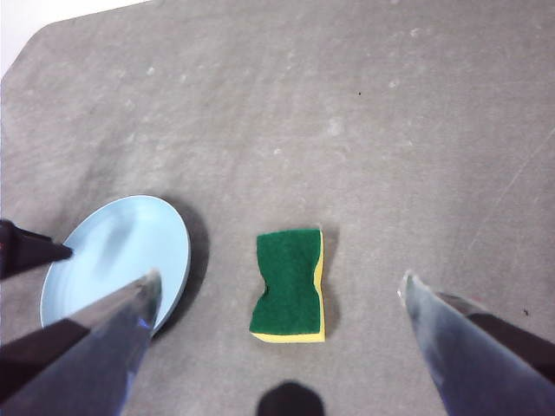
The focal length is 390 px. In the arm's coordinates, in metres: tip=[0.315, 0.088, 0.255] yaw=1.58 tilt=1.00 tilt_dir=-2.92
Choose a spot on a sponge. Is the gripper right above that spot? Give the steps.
Sponge: at (288, 314)
Where the gripper would land: (371, 393)
Gap right in the image ≈ -0.061 m
Gap up in the image ≈ 0.061 m
Image right, in the arm's axes = (cos(yaw), sin(yaw)) = (cos(1.58), sin(1.58)) = (-0.009, 1.000)
Image up, in the arm's axes = (-sin(yaw), cos(yaw)) = (-1.000, -0.009)
Move = gap right × image right + gap up × image up = -0.061 × (-0.009, 1.000) + 0.061 × (-1.000, -0.009) = (-0.060, -0.062) m
Goal = tip + move = (0.315, 0.088) + (-0.060, -0.062) = (0.255, 0.026) m
Distance to move = √((-0.060)² + (-0.062)²) = 0.086 m
Lined up (within 0.02 m)? 0.086 ≥ 0.02, so no
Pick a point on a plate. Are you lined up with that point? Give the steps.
Plate: at (137, 234)
Where the gripper would land: (371, 393)
Gap right in the image ≈ -0.264 m
Gap up in the image ≈ 0.187 m
Image right, in the arm's axes = (cos(yaw), sin(yaw)) = (cos(1.58), sin(1.58)) = (-0.009, 1.000)
Image up, in the arm's axes = (-sin(yaw), cos(yaw)) = (-1.000, -0.009)
Move = gap right × image right + gap up × image up = -0.264 × (-0.009, 1.000) + 0.187 × (-1.000, -0.009) = (-0.185, -0.266) m
Goal = tip + move = (0.315, 0.088) + (-0.185, -0.266) = (0.130, -0.178) m
Distance to move = √((-0.185)² + (-0.266)²) = 0.324 m
Lined up (within 0.02 m)? 0.324 ≥ 0.02, so no
